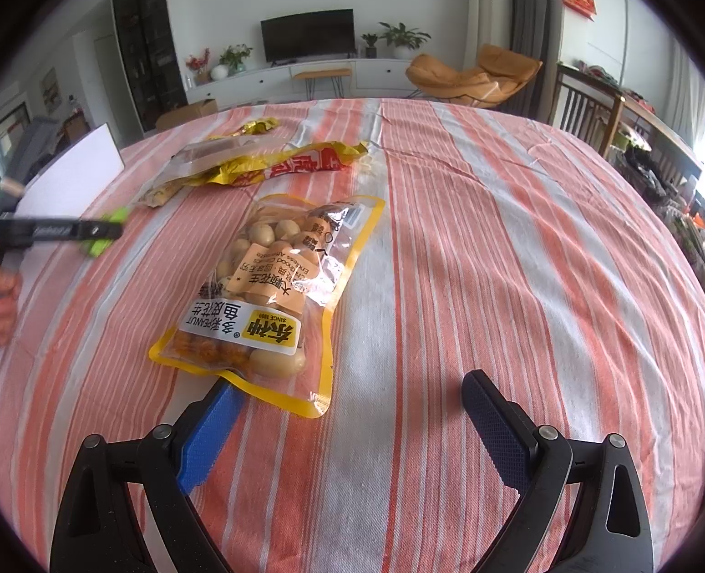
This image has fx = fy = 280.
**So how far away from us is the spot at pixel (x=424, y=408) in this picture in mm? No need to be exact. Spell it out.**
one hundred six millimetres

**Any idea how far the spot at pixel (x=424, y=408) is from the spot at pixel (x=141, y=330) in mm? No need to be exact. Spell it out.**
one hundred sixty-three millimetres

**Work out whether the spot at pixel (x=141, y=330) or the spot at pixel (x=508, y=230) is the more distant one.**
the spot at pixel (x=508, y=230)

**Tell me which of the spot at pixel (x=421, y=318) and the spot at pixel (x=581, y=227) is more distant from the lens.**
the spot at pixel (x=581, y=227)

